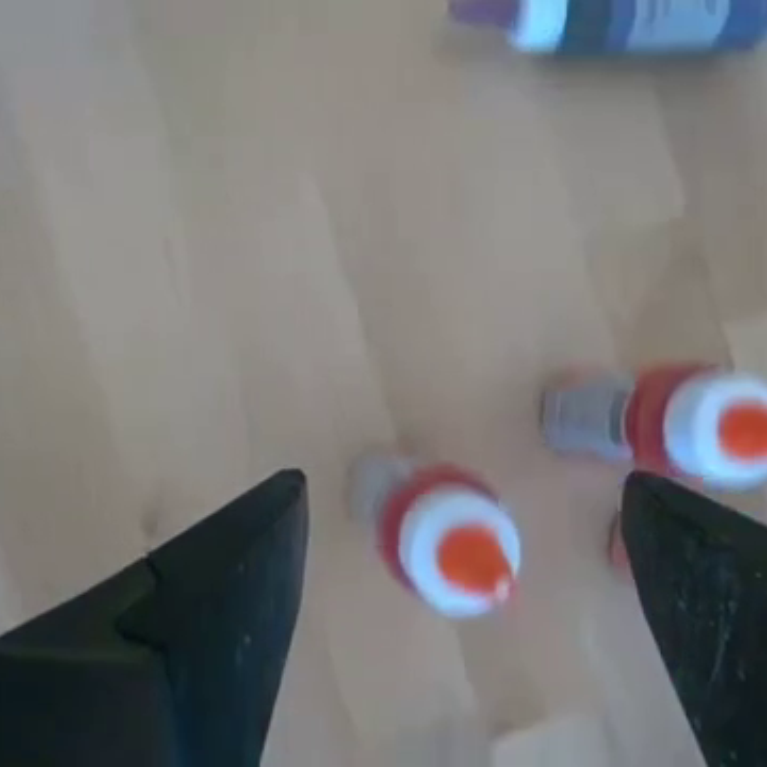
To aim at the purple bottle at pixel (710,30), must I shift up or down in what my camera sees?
Up.
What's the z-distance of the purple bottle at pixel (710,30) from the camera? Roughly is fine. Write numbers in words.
Twenty-five centimetres.
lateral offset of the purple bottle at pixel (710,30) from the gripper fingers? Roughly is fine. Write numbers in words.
Right ten centimetres.
